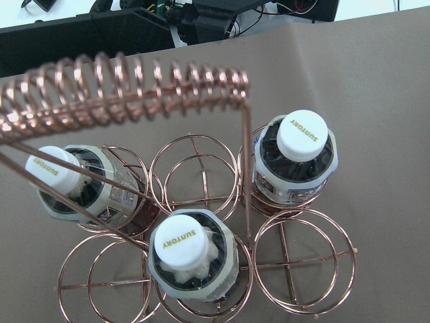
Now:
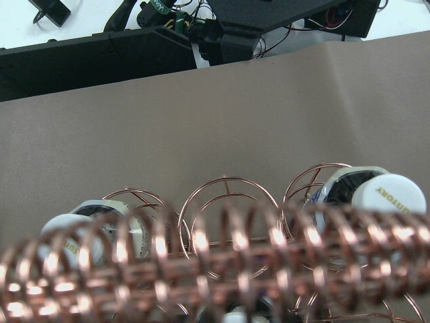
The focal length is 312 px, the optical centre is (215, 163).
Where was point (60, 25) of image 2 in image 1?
[47, 10]
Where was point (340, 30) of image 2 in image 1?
[309, 15]
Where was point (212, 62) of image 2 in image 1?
[189, 43]
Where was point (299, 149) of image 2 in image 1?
[264, 118]
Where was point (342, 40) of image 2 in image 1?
[312, 24]
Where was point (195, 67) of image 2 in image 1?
[173, 47]
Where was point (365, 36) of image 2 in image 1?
[332, 21]
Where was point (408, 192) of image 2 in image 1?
[315, 123]
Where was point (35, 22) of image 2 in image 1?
[23, 6]
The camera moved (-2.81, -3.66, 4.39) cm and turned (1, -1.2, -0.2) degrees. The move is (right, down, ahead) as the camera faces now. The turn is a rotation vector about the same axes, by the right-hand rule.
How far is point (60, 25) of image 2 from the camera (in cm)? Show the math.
In image 1: (47, 10)
Lens distortion: small
Corrected for the turn = (47, 10) rotated by (-1, 1.2, 0.2) degrees = (57, 18)
Disparity in y = 18 - 25 = -7 px, too small to triangulate
Estimated depth: about 66.3 cm
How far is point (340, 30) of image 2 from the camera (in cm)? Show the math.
In image 1: (309, 15)
Lens distortion: small
Corrected for the turn = (309, 15) rotated by (-1, 1.2, 0.2) degrees = (316, 21)
Disparity in x = 316 - 340 = -24 px
Pixels from centre = 316 - 215 = 101 px
Depth = (focal length * move right - pixels from centre * move ahead) / disparity = (312 * (-2.81) - 101 * 4.39) / (-24) = (-876.72 - 443.39) / (-24) = -1320.11 / (-24) = 55.0 cm
